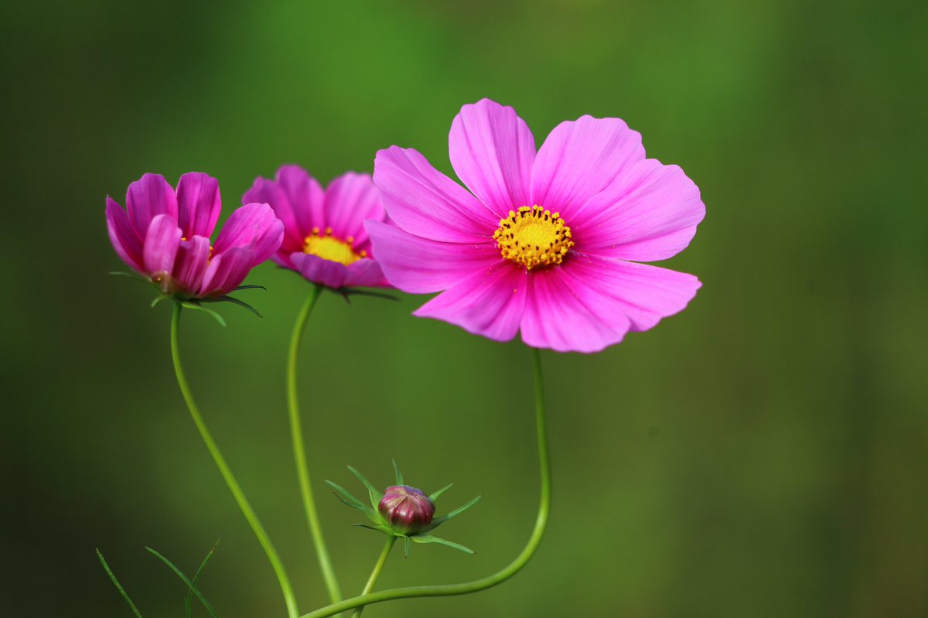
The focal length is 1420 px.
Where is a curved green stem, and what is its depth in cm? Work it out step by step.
Location: (301, 451)
Edges: (315, 287), (334, 602)
Span in the image = √((334 - 315)² + (602 - 287)²) = 316 px
Physical span ≈ 6.4 cm
Depth = focal length × physical span / span in the image = 1420 × 6.4 / 316 = 28.8 cm
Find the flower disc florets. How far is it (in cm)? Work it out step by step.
Location: (533, 237)
Edges: (493, 233), (572, 241)
Span in the image = √((572 - 493)² + (241 - 233)²) = 79 px
Physical span ≈ 1.7 cm
Depth = focal length × physical span / span in the image = 1420 × 1.7 / 79 = 30.6 cm
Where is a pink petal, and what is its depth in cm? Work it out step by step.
Location: (428, 259)
Edges: (374, 251), (496, 264)
Span in the image = √((496 - 374)² + (264 - 251)²) = 123 px
Physical span ≈ 2.4 cm
Depth = focal length × physical span / span in the image = 1420 × 2.4 / 123 = 27.7 cm
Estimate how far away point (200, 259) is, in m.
0.269
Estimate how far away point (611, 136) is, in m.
0.297
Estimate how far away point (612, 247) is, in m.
0.298
